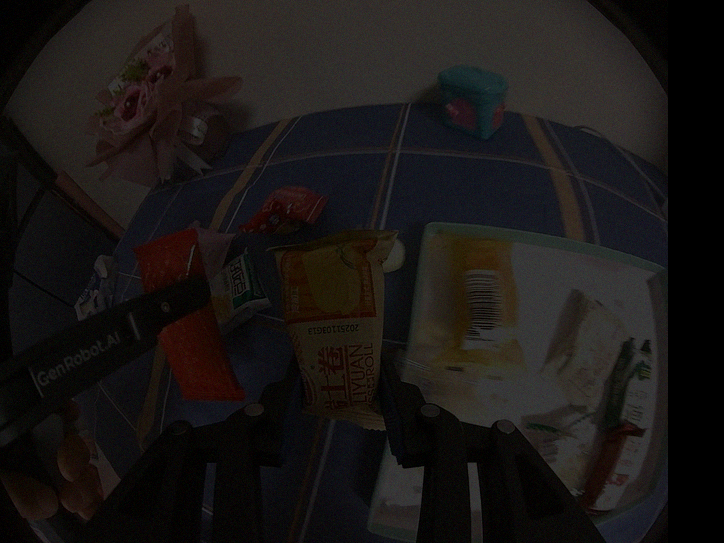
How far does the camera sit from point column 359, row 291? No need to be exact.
~0.11 metres

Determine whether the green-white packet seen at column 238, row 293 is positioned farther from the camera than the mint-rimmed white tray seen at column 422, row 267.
yes

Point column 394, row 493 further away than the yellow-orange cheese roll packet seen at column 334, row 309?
yes

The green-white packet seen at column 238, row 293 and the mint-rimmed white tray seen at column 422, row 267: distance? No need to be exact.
~0.16 metres

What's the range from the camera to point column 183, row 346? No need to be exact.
~0.14 metres

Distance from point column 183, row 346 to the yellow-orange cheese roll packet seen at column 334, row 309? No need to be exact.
~0.11 metres

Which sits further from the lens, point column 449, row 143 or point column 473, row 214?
point column 449, row 143

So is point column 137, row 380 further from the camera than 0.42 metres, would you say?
no

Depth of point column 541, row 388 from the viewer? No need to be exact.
~0.14 metres

